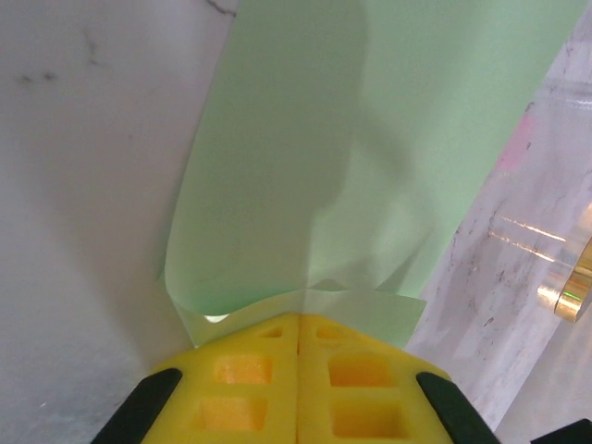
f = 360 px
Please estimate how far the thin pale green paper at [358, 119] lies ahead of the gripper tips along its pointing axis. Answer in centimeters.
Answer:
1.1 cm
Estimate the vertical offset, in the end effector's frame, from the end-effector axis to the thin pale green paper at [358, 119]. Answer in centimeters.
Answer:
up 5.3 cm
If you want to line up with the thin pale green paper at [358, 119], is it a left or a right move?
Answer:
right
